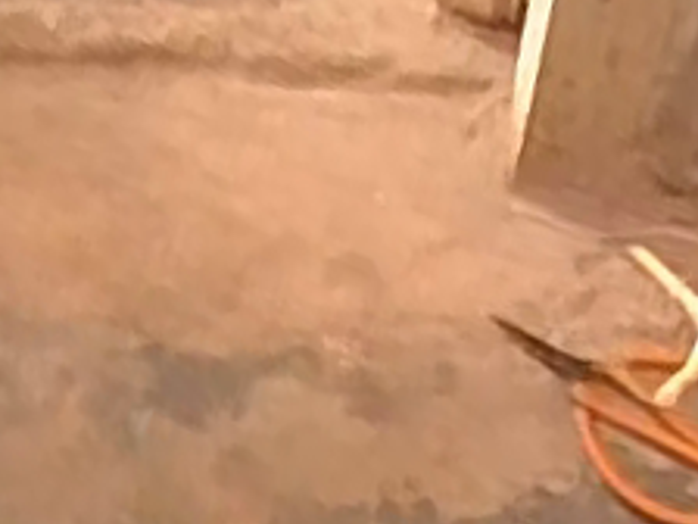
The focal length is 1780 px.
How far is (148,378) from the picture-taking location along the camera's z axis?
29.78 inches

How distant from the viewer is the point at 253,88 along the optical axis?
0.834 metres

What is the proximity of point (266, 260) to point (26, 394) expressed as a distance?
12.8 cm

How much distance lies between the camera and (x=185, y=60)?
841mm

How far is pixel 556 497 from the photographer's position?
72.6 cm

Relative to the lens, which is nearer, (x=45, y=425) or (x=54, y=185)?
(x=45, y=425)

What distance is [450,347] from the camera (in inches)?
30.00

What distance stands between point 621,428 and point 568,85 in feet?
0.470

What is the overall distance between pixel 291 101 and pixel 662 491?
0.246m

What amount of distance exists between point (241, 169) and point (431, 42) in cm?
10.8

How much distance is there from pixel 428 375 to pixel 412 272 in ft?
0.164

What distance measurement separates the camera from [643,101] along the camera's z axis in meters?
0.754

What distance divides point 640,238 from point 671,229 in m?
0.015

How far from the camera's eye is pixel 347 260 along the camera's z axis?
0.797 metres

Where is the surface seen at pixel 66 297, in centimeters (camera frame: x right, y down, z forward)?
(-12.3, 1.6, 77.6)

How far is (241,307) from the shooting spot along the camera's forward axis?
2.613 feet

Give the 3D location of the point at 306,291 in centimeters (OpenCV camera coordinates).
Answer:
(-1.9, 1.3, 79.5)

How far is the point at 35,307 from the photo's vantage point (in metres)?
0.775

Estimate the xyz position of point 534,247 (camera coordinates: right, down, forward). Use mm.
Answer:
(80, -6, 790)

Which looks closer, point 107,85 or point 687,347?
point 687,347

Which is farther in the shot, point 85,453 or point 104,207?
point 104,207
